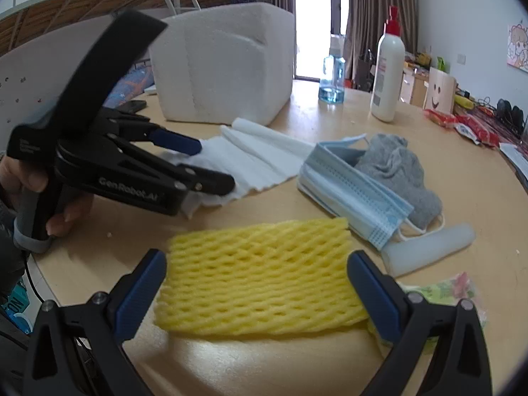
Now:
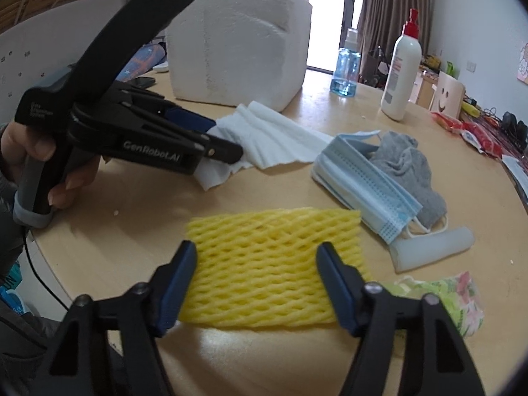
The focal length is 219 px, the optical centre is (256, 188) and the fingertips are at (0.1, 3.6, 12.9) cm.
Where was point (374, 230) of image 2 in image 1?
[363, 237]
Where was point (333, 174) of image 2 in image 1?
[317, 183]
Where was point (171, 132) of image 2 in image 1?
[149, 167]
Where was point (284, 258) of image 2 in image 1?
[270, 271]
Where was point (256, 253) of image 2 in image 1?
[241, 270]
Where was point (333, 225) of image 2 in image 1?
[320, 233]
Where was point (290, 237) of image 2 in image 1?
[276, 251]
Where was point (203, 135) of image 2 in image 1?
[187, 168]
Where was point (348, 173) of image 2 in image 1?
[331, 181]
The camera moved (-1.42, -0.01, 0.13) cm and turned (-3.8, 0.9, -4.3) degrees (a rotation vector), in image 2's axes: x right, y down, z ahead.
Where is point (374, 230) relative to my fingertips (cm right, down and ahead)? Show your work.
In image 1: (363, 237)
Lens distortion: too large to triangulate
Depth by eye ≈ 13.6 cm
Right of the camera ≈ 8.3 cm
Down from the camera ≈ 3.0 cm
From the fingertips = (right, down, depth) - fingertips = (8.3, 3.0, 13.6) - (0.1, 3.6, 12.9) = (8.2, -0.6, 0.7) cm
Would closing now pinch that exact spot? no
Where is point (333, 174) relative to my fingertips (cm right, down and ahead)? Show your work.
In image 1: (317, 183)
Lens distortion: too large to triangulate
Depth by eye ≈ 15.5 cm
Right of the camera ≈ 5.7 cm
Down from the camera ≈ -1.1 cm
From the fingertips = (right, down, depth) - fingertips = (5.7, -1.1, 15.5) - (0.1, 3.6, 12.9) = (5.6, -4.7, 2.6) cm
Would closing now pinch that exact spot? no
